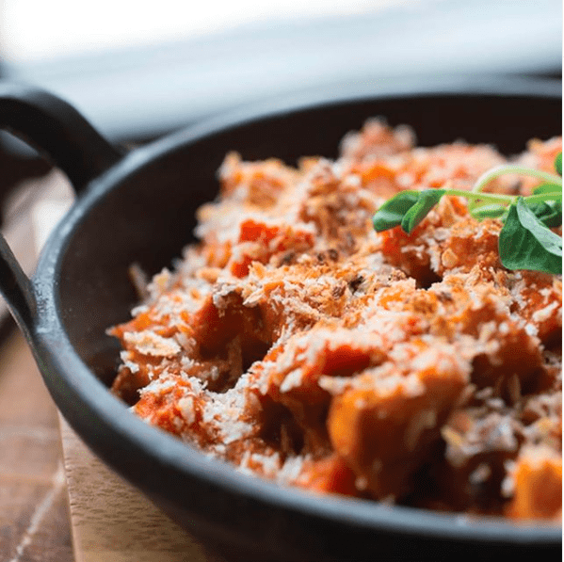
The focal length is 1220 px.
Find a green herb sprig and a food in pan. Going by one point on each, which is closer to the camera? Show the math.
Green herb sprig: pixel (507, 209), depth ≈ 36.7 cm
Food in pan: pixel (369, 327), depth ≈ 33.2 cm
Comparison: 33.2 < 36.7
Closer to the camera: food in pan
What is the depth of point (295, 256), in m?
0.395
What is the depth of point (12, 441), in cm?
45.3
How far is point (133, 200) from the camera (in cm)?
44.5
